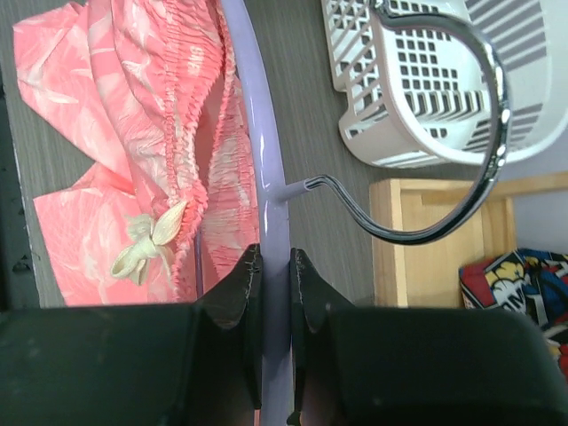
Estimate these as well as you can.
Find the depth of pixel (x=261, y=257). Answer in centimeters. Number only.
12.6
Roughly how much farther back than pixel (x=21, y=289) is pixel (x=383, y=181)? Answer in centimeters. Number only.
12.4
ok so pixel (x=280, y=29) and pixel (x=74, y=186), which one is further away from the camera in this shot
pixel (x=280, y=29)
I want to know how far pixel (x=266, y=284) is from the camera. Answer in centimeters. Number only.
12.2
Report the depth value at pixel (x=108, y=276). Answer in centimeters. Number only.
34.6
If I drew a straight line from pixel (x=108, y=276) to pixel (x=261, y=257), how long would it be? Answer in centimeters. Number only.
28.1
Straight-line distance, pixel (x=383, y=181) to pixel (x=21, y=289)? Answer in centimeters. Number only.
44.7
